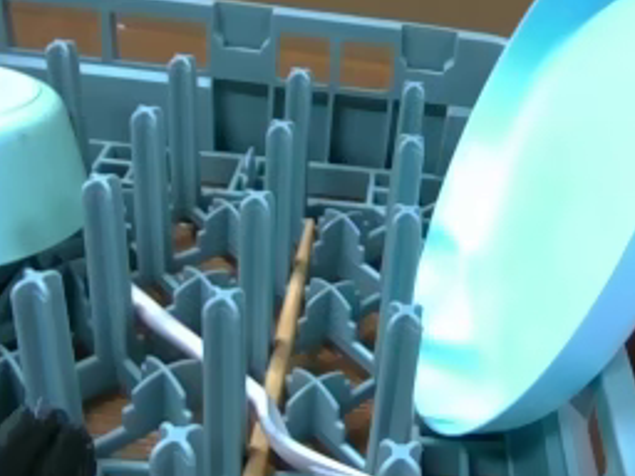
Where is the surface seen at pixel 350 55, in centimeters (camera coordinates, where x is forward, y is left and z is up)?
(43.4, -1.9, 9.9)

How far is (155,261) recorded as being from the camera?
0.353 metres

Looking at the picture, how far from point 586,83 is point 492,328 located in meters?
0.099

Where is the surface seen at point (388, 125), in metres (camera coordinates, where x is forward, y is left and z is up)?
(0.435, -0.039, 0.061)

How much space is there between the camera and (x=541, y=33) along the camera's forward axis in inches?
12.51

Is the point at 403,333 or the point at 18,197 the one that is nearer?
the point at 403,333

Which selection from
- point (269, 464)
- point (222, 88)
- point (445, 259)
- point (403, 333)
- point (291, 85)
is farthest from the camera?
point (222, 88)

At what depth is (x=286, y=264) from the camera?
358 millimetres

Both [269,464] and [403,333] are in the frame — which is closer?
[403,333]

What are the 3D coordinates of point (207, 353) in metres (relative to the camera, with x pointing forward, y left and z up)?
(0.257, 0.031, -0.034)

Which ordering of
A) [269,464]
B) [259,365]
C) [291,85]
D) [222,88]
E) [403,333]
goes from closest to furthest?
[403,333], [269,464], [259,365], [291,85], [222,88]

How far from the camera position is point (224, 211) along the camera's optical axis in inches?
15.32

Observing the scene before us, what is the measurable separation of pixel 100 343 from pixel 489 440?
14.7 centimetres

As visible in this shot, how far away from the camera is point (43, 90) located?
32.7 centimetres

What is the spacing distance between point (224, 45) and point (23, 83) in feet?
0.377

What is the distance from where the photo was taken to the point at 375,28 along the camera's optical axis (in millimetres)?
407

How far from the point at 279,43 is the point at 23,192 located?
0.157 metres

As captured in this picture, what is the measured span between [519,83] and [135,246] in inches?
7.04

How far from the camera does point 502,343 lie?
285 mm

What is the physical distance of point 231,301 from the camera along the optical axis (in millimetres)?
244

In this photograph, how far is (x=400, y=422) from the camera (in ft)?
0.848

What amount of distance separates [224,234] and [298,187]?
0.134ft

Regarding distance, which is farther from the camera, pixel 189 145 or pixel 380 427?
pixel 189 145
